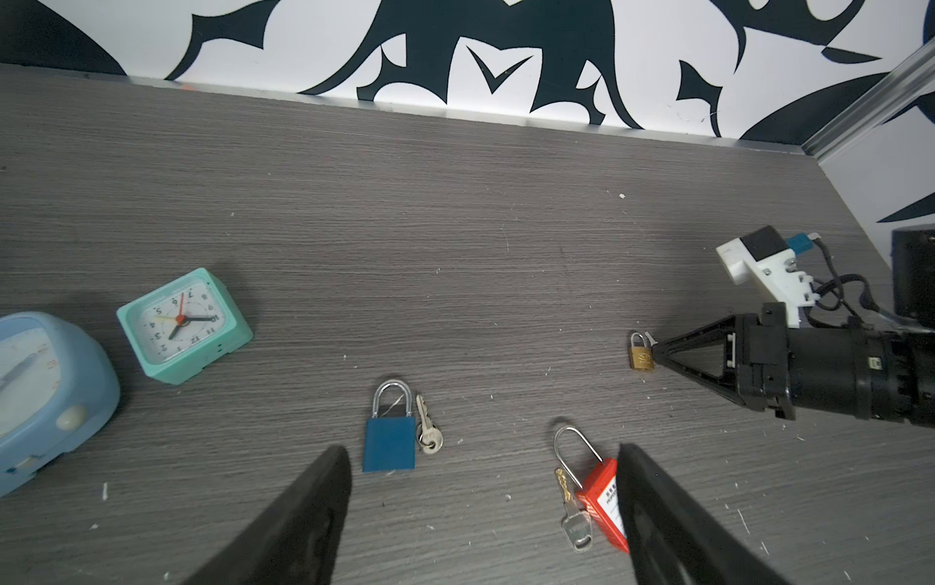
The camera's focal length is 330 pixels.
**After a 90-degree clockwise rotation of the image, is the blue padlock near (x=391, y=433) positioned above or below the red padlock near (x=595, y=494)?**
above

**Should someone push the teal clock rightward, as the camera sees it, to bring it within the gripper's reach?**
yes

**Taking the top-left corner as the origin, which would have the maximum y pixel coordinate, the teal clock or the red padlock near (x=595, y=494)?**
the red padlock

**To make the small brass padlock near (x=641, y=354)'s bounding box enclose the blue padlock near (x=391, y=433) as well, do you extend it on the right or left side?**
left

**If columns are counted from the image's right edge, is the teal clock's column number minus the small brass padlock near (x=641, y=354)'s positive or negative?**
positive

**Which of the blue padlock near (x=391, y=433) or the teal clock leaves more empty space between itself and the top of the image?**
the blue padlock

